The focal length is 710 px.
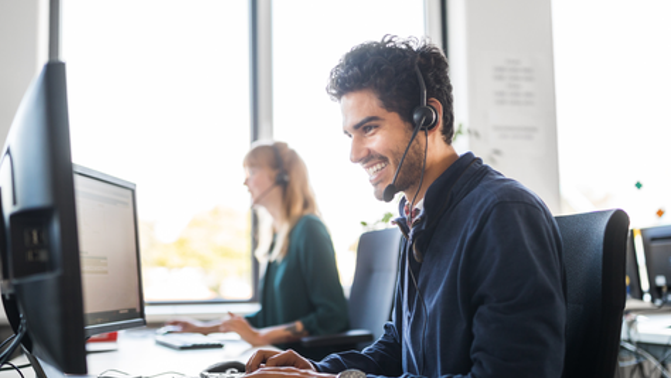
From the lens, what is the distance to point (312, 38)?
368 cm

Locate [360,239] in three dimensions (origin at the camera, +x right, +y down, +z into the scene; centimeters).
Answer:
(9, 18, 256)

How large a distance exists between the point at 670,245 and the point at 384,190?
183 centimetres

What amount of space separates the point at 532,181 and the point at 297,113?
1232 mm

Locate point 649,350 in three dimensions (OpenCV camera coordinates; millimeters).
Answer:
(1240, 638, 2837)

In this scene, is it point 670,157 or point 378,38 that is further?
point 670,157

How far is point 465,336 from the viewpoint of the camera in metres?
1.13

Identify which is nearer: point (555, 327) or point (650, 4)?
point (555, 327)

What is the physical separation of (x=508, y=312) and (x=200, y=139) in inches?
105

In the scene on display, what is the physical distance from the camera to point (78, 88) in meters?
3.40

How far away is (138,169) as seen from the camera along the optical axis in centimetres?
340

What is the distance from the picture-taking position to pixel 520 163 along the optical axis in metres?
3.59

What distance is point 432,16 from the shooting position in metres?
3.78

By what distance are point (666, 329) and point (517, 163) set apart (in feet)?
3.69

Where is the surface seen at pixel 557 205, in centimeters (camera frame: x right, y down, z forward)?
(111, 8, 357)

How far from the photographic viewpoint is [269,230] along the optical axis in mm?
2959

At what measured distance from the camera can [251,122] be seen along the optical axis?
3552 millimetres

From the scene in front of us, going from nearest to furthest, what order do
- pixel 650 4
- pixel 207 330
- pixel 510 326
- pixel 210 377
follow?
pixel 510 326
pixel 210 377
pixel 207 330
pixel 650 4

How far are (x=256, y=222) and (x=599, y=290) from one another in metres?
2.47

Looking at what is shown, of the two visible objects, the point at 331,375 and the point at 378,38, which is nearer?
the point at 331,375

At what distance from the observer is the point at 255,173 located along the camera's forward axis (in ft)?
9.10

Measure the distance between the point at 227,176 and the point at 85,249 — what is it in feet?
6.99

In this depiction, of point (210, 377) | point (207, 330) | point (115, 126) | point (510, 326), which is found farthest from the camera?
point (115, 126)
